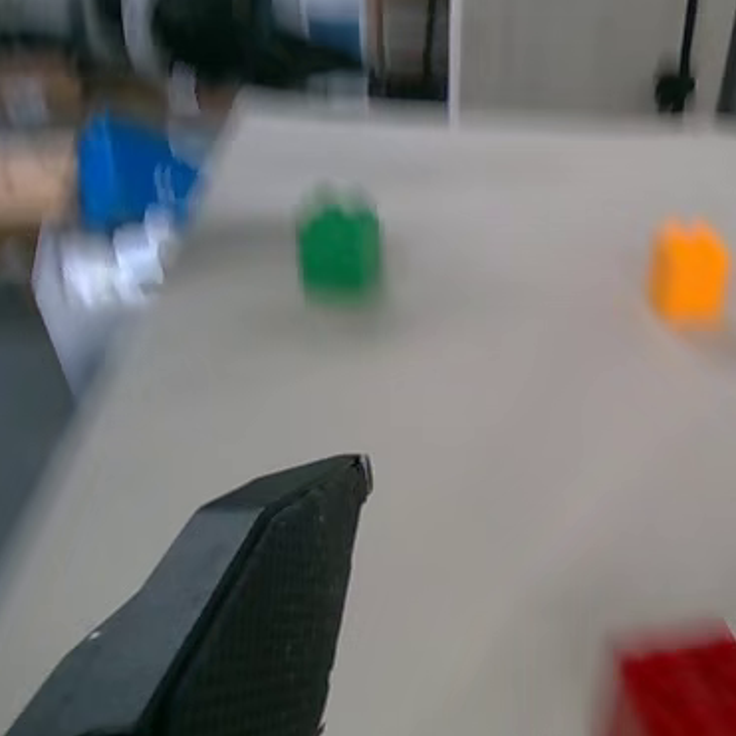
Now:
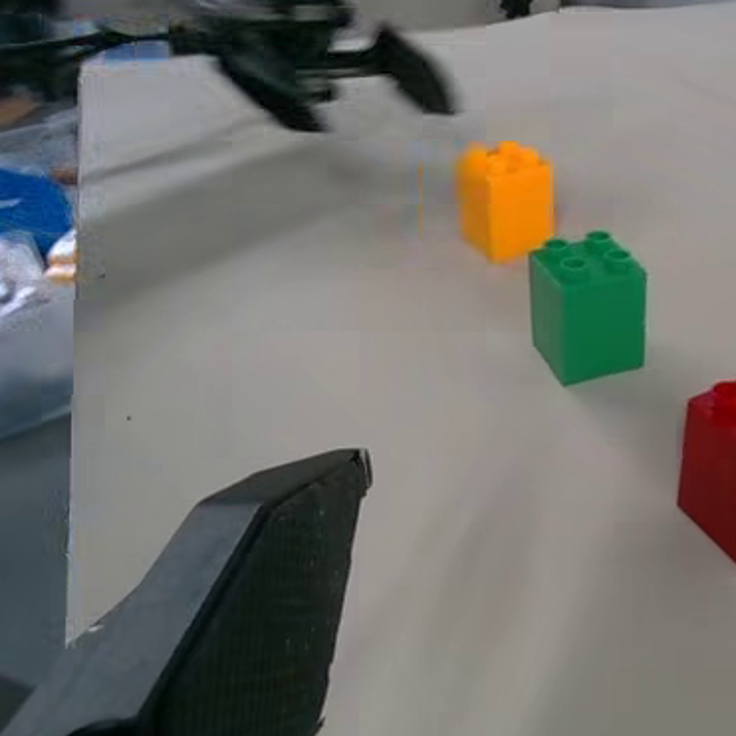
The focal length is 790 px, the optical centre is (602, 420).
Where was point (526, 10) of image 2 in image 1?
[680, 106]
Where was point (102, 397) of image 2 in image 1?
[88, 465]
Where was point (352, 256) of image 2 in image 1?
[386, 359]
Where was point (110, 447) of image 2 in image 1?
[69, 524]
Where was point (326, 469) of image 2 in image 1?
on the gripper
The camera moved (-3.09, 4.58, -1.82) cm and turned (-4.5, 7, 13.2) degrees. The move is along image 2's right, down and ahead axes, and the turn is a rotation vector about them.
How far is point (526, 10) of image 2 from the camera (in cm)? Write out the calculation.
Match in image 1: (680, 106)
Lens distortion: small
Without the rotation = (680, 106) rotated by (4.5, -7, -13.2) degrees = (501, 33)
Shift in x = 501 - 526 = -25 px
Pixels from centre = 501 - 602 = -101 px
Depth = (focal length × move right - pixels from centre × move ahead) / shift = (790 × (-3.09) - (-101) × (-1.82)) / (-25) = (-2441.1 - 183.82) / (-25) = -2624.92 / (-25) = 105.0 cm
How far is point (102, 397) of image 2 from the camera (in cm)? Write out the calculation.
Match in image 1: (88, 465)
Lens distortion: small
Without the rotation = (88, 465) rotated by (4.5, -7, -13.2) degrees = (-37, 542)
Shift in y = 542 - 397 = 145 px
Pixels from centre = 542 - 420 = 122 px
Depth = (focal length × move down - pixels from centre × move ahead) / shift = (790 × 4.58 - 122 × (-1.82)) / 145 = (3618.2 - (-222.04)) / 145 = 3840.24 / 145 = 26.5 cm
